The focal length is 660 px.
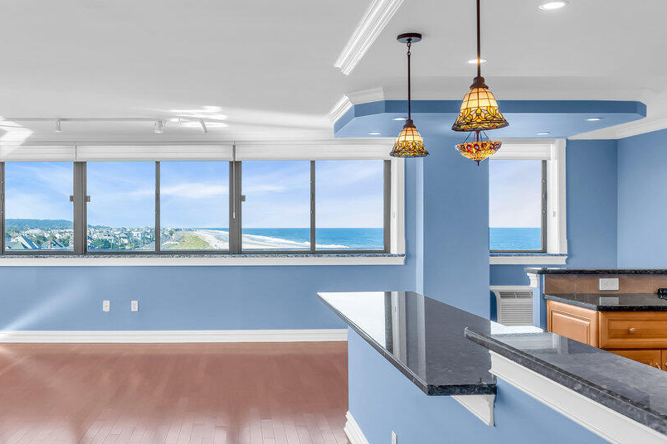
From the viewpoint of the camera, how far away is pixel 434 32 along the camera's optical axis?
3.36m

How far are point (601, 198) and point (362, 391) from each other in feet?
15.7

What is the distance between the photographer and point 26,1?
111 inches

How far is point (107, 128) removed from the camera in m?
6.30

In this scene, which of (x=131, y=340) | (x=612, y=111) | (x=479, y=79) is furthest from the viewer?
(x=131, y=340)

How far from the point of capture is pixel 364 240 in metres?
11.9

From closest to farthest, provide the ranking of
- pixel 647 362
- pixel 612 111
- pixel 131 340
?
pixel 647 362
pixel 612 111
pixel 131 340

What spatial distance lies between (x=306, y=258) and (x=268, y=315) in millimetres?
739

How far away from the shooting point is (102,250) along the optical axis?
7022 millimetres

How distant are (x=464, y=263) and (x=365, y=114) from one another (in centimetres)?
208

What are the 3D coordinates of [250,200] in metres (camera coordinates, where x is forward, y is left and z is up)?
(7.20, 0.96, 0.24)

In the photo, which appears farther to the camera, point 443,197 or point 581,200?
point 581,200

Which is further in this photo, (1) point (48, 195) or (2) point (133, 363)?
(1) point (48, 195)

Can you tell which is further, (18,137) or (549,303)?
(18,137)

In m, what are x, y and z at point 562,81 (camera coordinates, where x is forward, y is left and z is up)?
(5.08, -1.62, 1.02)

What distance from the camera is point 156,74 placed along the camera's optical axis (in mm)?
4250

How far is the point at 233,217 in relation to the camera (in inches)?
278

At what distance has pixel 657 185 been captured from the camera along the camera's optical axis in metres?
6.87

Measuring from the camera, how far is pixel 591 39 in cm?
367

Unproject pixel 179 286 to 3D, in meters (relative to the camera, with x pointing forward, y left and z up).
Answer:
(6.87, 1.68, -0.69)

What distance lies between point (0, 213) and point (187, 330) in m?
2.44

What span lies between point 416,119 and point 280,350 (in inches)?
105

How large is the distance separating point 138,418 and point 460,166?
3.73m
